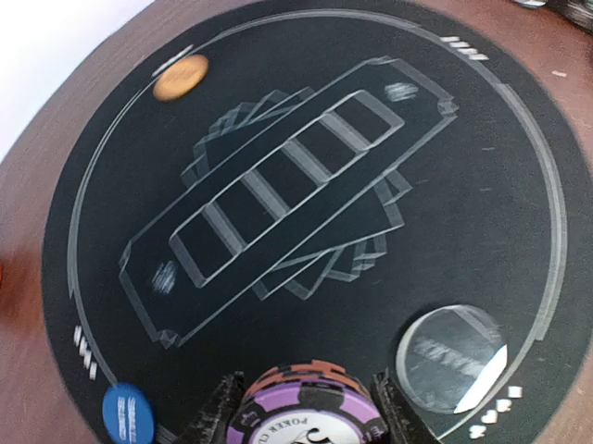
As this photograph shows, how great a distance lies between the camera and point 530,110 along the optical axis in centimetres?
19.6

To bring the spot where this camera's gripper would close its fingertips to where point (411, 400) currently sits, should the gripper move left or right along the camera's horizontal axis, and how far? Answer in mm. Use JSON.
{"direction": "right", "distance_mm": 59}

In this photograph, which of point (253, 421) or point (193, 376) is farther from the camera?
point (193, 376)

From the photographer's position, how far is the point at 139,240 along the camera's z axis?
20.9 centimetres

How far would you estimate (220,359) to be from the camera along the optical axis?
6.87 inches

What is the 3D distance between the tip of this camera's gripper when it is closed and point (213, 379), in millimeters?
104

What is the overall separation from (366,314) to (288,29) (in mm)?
264

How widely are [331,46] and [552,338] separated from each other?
28.3 cm

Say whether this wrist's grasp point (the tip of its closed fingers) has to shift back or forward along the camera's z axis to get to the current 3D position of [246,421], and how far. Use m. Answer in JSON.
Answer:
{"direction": "back", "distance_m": 0.031}

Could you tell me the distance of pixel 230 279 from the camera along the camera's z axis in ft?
0.621

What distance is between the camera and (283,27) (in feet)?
0.857

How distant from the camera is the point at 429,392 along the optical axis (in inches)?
5.89

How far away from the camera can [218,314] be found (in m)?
0.184

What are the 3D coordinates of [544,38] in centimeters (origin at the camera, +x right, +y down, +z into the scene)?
(25.7, -20.8, 22.2)

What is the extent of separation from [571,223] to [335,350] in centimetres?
18.5

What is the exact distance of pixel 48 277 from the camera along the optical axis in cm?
21.5

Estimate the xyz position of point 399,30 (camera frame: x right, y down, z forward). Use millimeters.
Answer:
(88, -188, 240)

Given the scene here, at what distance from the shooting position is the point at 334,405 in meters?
0.062

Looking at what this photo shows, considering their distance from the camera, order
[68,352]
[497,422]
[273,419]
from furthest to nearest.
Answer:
[68,352]
[497,422]
[273,419]

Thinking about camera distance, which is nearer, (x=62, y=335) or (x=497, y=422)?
(x=497, y=422)

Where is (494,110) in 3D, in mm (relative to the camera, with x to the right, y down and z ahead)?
(147, -94, 200)

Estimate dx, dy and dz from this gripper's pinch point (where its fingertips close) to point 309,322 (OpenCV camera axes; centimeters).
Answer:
(0.1, 0.0, 8.1)

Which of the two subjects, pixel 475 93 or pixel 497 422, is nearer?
pixel 497 422

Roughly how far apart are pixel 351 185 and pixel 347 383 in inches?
5.69

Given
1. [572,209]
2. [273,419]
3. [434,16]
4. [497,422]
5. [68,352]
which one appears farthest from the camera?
[434,16]

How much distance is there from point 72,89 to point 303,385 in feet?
1.484

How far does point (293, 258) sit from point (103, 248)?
0.156m
